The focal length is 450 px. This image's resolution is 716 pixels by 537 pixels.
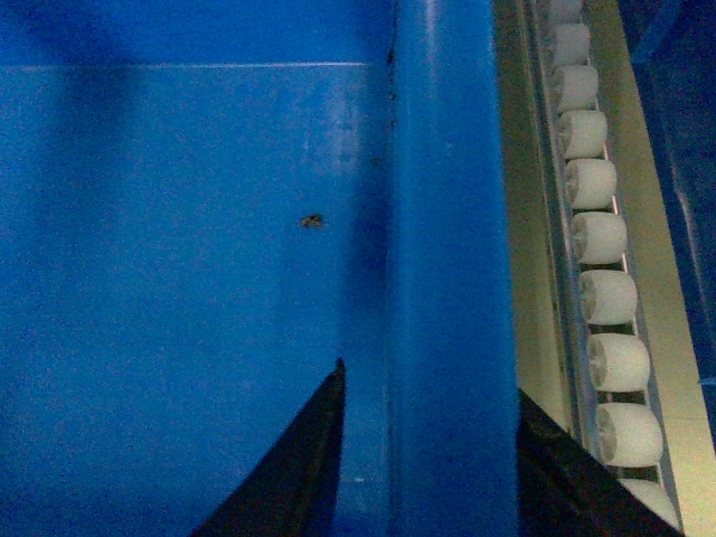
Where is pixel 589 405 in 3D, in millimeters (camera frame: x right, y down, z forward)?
(112, 64, 223)

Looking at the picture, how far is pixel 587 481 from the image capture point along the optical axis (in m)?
0.069

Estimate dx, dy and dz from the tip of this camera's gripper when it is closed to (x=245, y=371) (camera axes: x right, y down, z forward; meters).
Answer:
(-0.065, 0.021, 0.108)

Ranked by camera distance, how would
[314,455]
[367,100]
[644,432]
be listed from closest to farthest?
[314,455], [644,432], [367,100]

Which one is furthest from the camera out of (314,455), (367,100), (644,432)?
(367,100)

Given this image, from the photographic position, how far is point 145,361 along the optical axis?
0.699 feet

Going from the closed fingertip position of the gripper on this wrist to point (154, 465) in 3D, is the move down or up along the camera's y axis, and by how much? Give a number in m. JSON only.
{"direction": "down", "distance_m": 0.062}

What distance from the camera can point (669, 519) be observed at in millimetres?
193

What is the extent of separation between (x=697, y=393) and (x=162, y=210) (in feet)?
0.955

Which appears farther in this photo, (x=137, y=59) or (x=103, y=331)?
(x=137, y=59)

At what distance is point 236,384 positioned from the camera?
0.210m

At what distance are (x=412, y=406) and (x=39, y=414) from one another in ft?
0.771

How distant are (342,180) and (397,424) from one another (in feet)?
0.639

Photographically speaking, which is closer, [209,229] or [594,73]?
[209,229]

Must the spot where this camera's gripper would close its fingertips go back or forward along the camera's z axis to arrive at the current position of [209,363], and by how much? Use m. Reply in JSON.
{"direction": "forward", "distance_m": 0.107}

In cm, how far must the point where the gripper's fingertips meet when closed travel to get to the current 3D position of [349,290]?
13.5

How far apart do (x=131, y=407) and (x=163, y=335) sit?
40 mm

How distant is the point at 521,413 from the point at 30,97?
31.7 centimetres

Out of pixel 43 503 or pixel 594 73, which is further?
pixel 594 73

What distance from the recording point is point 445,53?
74 mm

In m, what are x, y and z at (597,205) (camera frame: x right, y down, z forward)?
(0.133, -0.042, 0.255)

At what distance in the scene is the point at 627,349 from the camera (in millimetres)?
220

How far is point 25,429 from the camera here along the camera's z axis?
218mm

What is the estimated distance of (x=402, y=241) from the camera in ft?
0.226

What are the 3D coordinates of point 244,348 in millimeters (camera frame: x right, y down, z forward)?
(-56, 33, 207)

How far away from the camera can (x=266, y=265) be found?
0.740 ft

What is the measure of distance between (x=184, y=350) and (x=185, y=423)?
1.33 inches
